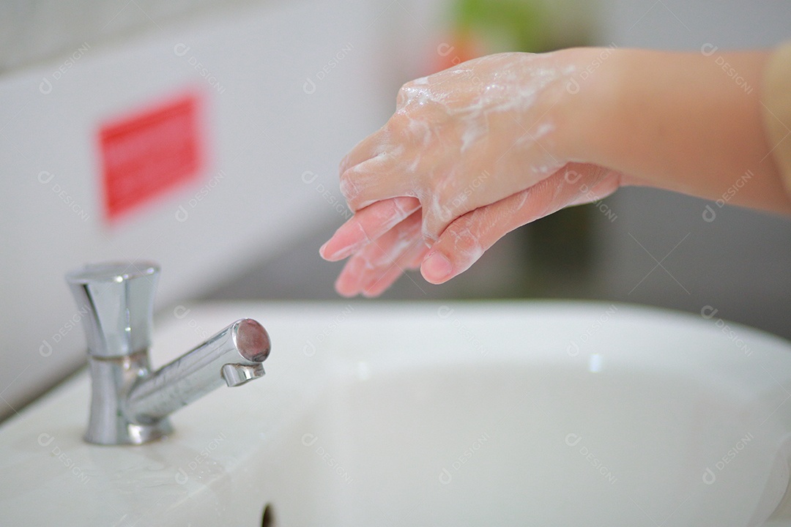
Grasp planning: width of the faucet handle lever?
The faucet handle lever is approximately 0.046 meters in width.
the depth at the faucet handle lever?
Relative to the camera, the faucet handle lever sits at a depth of 0.588 meters.
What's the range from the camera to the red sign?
Looking through the camera, the red sign is about 0.805 meters away.
